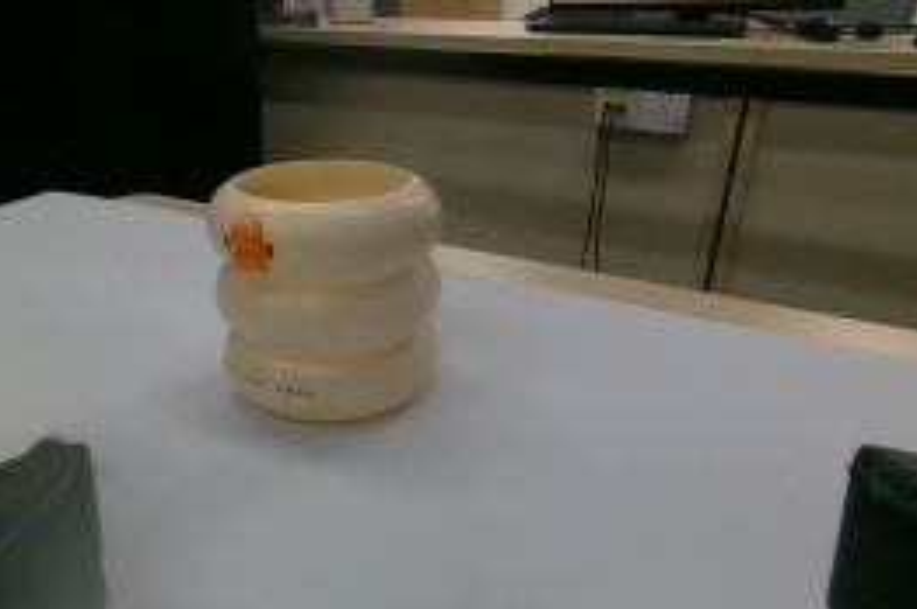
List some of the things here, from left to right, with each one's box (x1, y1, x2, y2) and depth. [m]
- cream ribbed cup: [206, 161, 441, 420], 0.306 m
- white power outlet: [592, 88, 690, 133], 1.420 m

